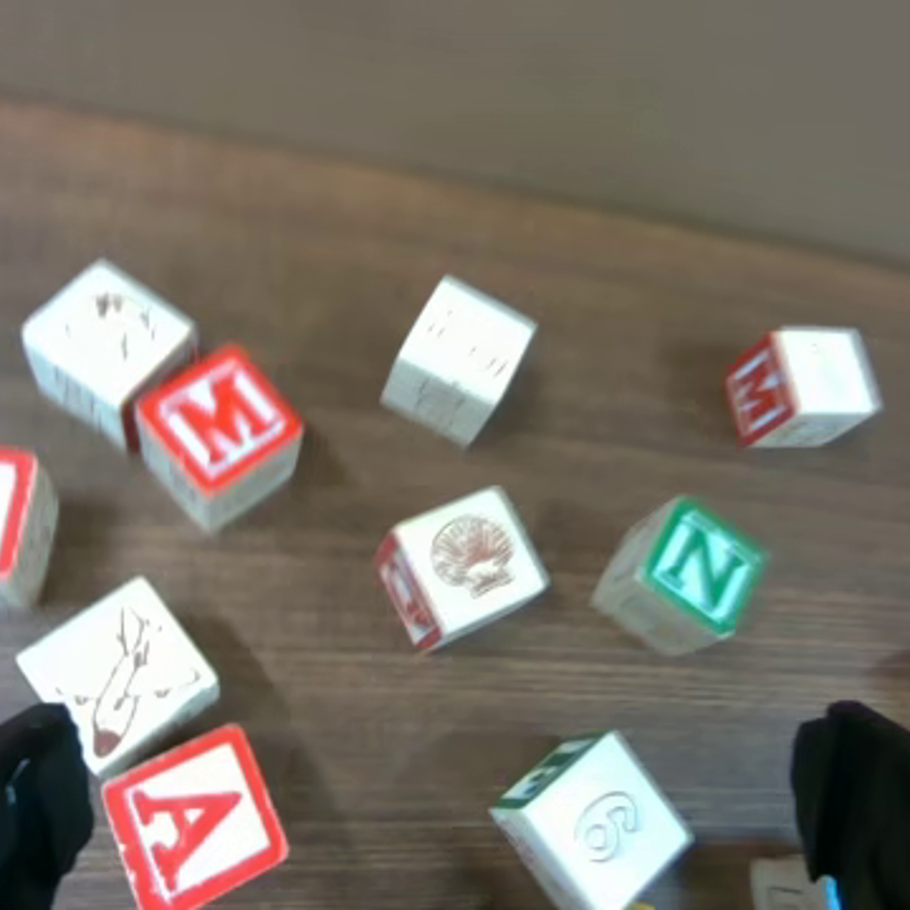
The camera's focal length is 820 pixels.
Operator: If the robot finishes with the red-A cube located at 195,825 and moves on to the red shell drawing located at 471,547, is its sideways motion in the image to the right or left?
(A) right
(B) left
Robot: A
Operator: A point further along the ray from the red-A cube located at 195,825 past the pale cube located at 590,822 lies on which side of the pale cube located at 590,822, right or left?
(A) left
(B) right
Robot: B
